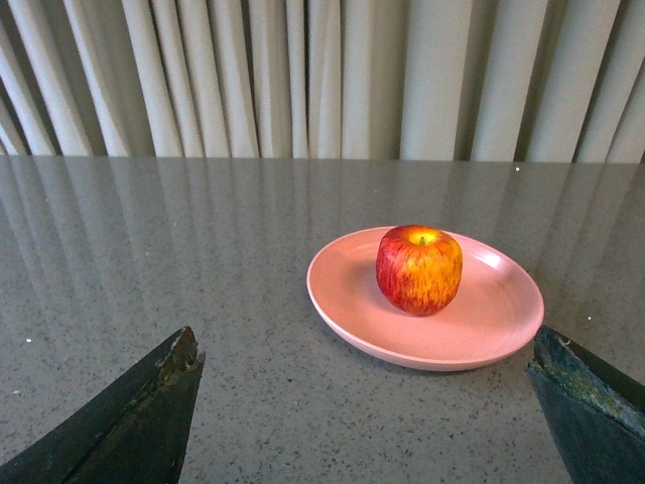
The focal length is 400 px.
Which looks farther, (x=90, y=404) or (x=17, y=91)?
(x=17, y=91)

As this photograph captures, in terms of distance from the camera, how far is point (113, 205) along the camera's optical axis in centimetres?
55.6

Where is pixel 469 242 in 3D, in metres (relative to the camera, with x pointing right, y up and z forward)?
(0.148, 0.005, 0.404)

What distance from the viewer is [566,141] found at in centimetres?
70.2

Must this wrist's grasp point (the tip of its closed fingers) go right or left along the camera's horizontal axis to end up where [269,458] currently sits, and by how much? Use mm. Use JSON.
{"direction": "left", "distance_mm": 39}

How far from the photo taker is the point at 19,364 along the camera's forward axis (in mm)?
295

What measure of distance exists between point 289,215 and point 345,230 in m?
0.083

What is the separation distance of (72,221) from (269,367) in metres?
0.376

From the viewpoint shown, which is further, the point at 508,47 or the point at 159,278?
the point at 508,47

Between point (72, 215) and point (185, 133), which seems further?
point (185, 133)

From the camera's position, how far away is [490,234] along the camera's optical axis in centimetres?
48.6

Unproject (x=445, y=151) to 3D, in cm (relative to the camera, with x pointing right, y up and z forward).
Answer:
(22.2, 17.2, 72.0)

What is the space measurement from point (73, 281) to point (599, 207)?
663 mm

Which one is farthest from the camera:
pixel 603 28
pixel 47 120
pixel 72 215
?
pixel 47 120

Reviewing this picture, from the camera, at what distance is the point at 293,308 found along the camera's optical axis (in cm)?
35.4

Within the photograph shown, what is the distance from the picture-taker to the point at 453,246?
1.041ft

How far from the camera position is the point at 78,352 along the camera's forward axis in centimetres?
30.6

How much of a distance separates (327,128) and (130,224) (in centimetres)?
36.5

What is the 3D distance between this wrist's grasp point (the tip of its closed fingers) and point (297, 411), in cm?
18.0

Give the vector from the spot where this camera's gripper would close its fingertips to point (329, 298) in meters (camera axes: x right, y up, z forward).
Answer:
(-0.003, -0.022, 0.241)

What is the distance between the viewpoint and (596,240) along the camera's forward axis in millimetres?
474

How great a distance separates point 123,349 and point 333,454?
0.183 m

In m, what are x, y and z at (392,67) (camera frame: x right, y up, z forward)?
(0.117, 0.301, 0.668)

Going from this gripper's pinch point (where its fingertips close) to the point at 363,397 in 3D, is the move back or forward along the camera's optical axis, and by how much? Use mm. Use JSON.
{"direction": "forward", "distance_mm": 167}

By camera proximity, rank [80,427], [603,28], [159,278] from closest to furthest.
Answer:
[80,427]
[159,278]
[603,28]

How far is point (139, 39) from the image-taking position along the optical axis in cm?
63.7

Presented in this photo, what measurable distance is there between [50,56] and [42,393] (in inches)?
24.61
